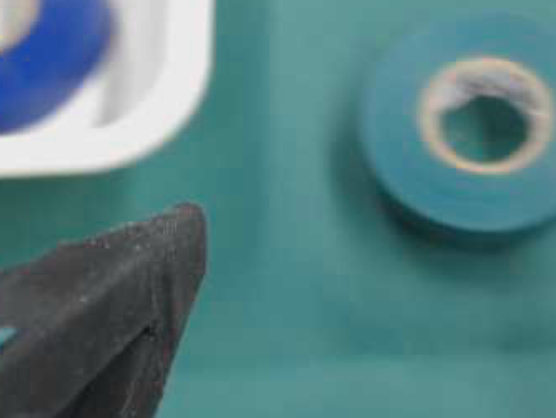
**From the camera, how far is the teal tape roll at [486, 122]? Round it. Spell it out.**
Thirty-three centimetres

**From the camera, how far is the spot at [495, 0]? Round it. Spell it out.**
Thirty-four centimetres

**From the camera, how far is the spot at [458, 232]? Round it. Spell it out.**
Thirty centimetres

